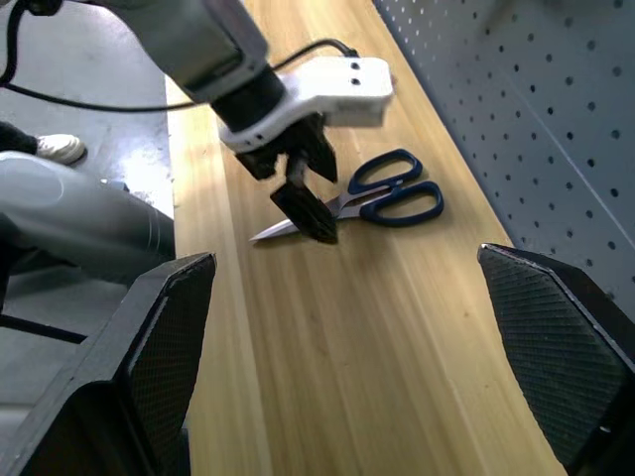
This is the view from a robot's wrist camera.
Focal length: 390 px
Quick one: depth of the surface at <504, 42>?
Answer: Seen from the camera, the surface at <504, 42> lies at a depth of 30.7 centimeters.
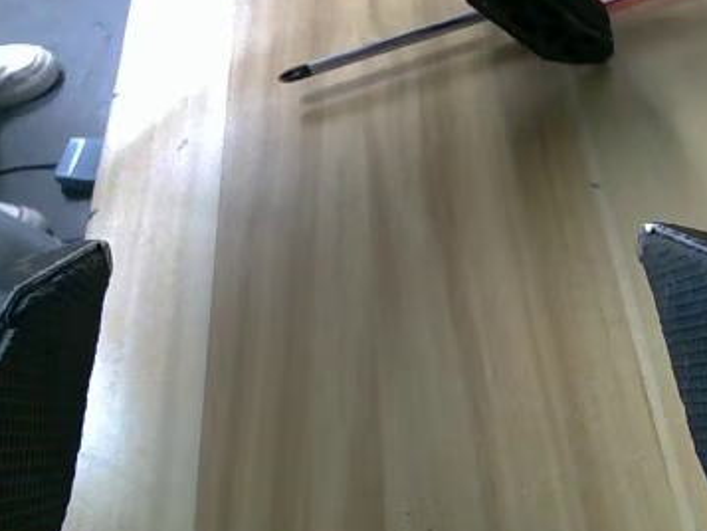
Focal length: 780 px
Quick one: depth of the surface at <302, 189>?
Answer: Seen from the camera, the surface at <302, 189> lies at a depth of 28.8 centimeters.
